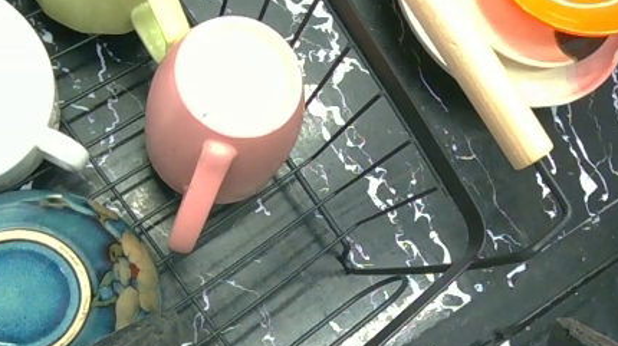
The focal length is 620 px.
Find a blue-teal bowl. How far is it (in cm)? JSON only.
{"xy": [33, 274], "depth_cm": 27.6}
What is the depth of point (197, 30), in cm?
27.7
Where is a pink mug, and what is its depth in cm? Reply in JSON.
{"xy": [223, 105], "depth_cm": 27.8}
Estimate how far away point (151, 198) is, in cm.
38.5
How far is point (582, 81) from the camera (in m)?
0.469
